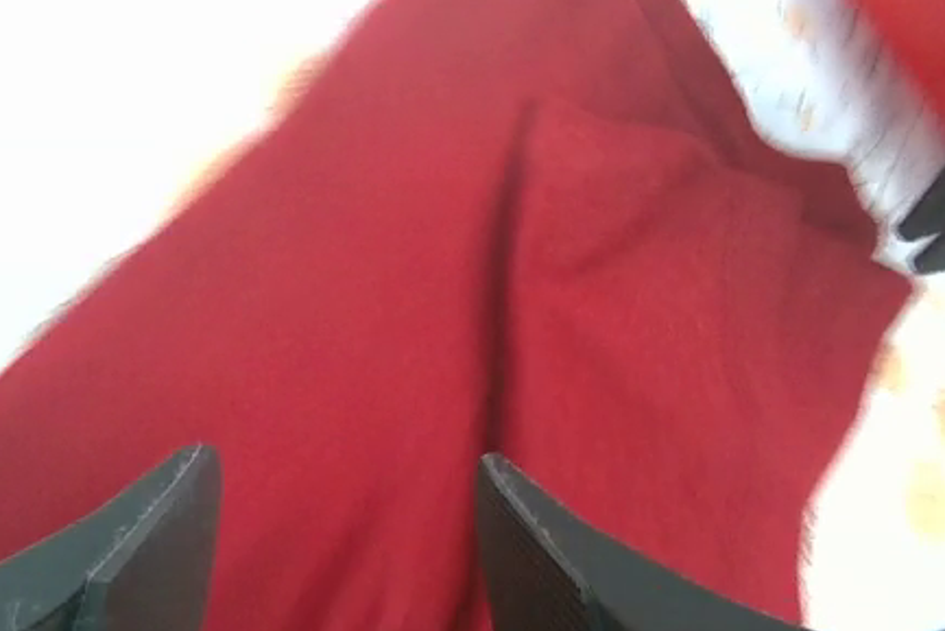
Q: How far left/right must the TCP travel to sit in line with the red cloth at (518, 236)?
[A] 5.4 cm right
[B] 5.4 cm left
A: [A] 5.4 cm right
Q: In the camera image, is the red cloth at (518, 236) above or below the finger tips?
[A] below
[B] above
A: [B] above
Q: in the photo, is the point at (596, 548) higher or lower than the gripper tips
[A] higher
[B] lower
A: [B] lower
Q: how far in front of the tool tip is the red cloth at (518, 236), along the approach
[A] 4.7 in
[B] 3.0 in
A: [A] 4.7 in
